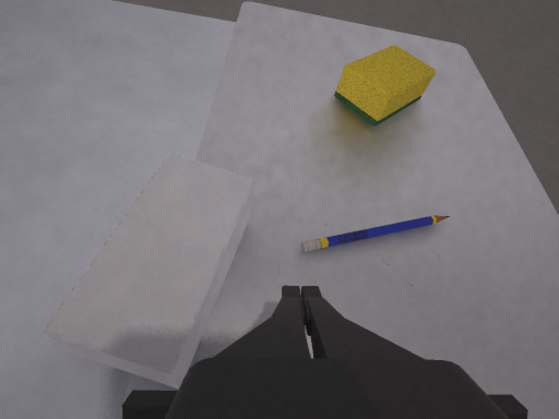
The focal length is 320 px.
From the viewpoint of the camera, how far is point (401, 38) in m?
0.49

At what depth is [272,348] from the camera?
0.09m

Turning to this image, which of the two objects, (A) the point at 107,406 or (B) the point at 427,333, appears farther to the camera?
(B) the point at 427,333

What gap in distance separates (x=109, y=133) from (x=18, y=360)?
186 millimetres

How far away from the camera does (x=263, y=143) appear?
31.1 cm

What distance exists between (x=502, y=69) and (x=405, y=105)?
6.776 feet

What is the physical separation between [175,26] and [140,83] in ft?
0.42

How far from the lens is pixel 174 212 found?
19.2 cm

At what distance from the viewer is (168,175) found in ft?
0.68

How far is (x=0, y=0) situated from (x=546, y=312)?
0.64 m

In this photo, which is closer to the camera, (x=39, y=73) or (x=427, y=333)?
(x=427, y=333)

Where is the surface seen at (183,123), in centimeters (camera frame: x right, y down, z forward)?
(-9.1, -8.2, 31.0)

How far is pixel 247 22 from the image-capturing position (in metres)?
0.45

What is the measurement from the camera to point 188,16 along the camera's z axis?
1.409 ft

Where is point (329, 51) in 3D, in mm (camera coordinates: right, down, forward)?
(67, -212, 435)

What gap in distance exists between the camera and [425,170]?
12.84 inches

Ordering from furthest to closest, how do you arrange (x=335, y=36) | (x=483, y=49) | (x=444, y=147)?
1. (x=483, y=49)
2. (x=335, y=36)
3. (x=444, y=147)
